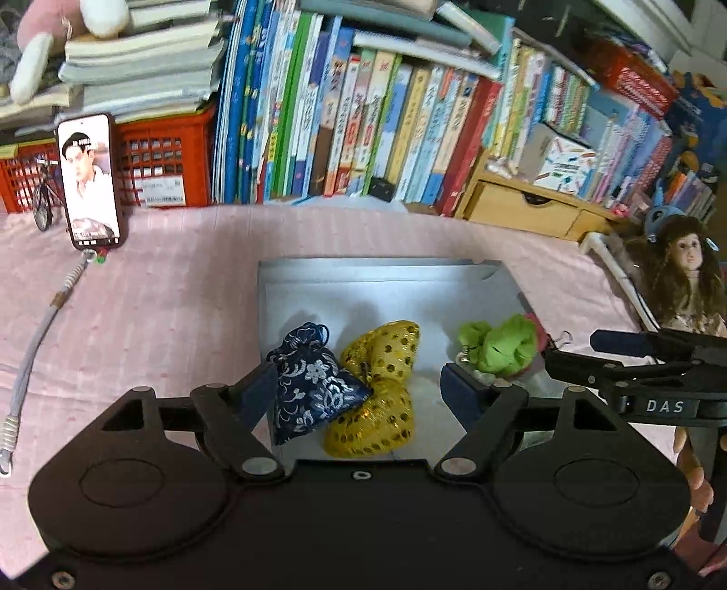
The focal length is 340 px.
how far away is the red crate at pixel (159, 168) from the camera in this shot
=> 350 millimetres.
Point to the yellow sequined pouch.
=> (382, 390)
